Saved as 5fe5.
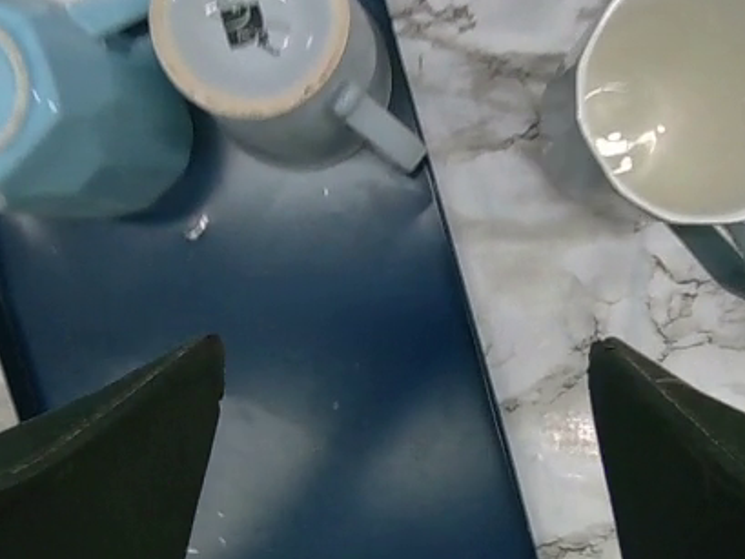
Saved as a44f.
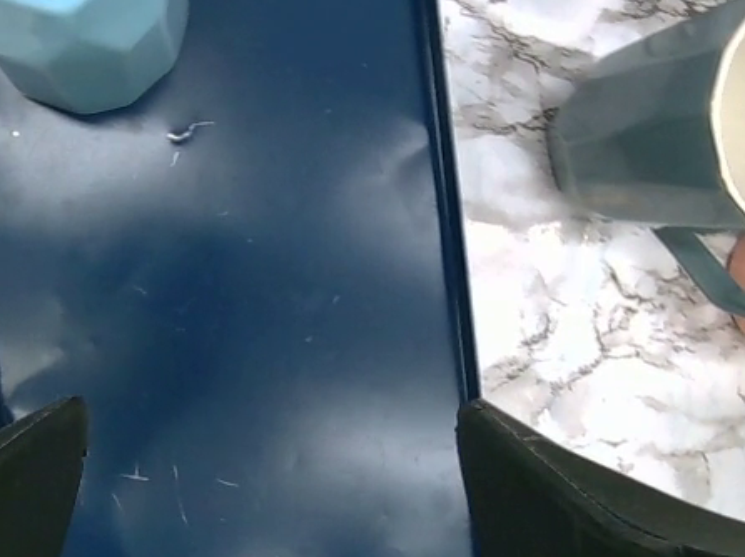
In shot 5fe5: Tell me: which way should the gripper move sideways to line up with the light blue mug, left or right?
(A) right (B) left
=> (B) left
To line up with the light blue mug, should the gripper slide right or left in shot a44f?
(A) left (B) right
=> (A) left
